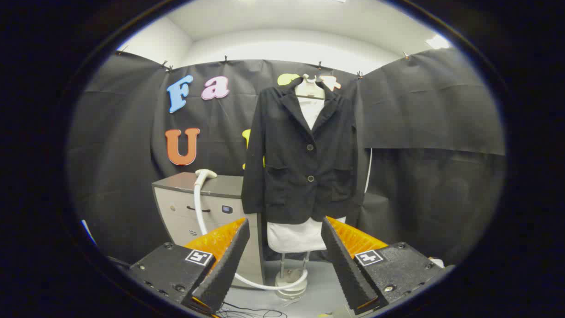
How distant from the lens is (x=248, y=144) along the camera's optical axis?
22.15 inches

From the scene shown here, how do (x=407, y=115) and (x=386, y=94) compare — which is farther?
(x=386, y=94)

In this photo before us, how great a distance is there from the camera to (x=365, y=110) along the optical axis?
1033 millimetres

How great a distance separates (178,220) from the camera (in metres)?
0.515

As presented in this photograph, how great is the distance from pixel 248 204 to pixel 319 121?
1.501 ft

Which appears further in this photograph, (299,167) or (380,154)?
(380,154)

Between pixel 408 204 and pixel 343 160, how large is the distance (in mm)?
719

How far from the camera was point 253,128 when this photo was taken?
1.860 feet

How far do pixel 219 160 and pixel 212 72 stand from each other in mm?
817

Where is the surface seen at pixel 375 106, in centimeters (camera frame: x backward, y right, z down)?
(-90.6, 71.2, -47.1)

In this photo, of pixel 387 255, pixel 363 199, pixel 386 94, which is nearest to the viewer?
pixel 387 255

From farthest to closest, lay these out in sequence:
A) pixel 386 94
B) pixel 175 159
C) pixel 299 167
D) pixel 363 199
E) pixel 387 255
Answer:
pixel 363 199, pixel 175 159, pixel 386 94, pixel 299 167, pixel 387 255

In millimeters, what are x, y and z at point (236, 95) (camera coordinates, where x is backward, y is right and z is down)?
(-939, -338, -528)

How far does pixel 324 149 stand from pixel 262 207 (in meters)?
0.356

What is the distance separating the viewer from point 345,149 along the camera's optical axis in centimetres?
56.6

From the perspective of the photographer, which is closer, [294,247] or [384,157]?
[294,247]

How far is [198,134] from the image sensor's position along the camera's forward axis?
3.063ft

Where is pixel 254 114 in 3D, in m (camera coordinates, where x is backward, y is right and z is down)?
(-0.577, -0.114, -0.210)

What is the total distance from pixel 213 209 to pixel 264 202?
0.222 meters

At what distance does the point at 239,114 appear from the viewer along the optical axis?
96.2 cm

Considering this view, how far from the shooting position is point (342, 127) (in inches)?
22.28

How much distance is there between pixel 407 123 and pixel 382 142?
267 mm

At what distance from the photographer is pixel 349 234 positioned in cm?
10.1
